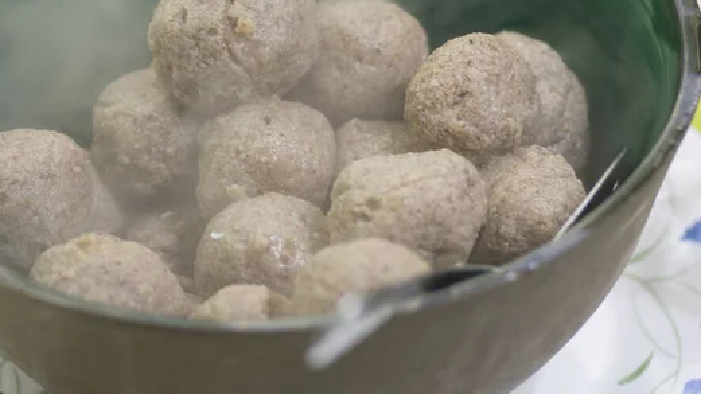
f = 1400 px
The metal spoon at (408, 293) and pixel (673, 31): which one is nearer to the camera? Answer in JSON.
Answer: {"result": "metal spoon at (408, 293)"}
At what distance from the camera does pixel (420, 229) appear (cm)? Answer in JSON.
Answer: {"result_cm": 50.8}
Are the camera and pixel (506, 244) separated by more than 20 centimeters? Answer in JSON.
Answer: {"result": true}
Please determine how far apart the metal spoon at (408, 293) and pixel (534, 209) are. Measure in cm. Answer in JSON.
Answer: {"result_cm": 12.7}
Tell me how far it is between pixel (420, 229) and pixel (673, 31). Measure in cm. Answer in JSON.
Answer: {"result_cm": 13.0}
Say the depth of pixel (534, 209). Measure in cm. Answer in JSON.
Answer: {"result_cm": 54.5}
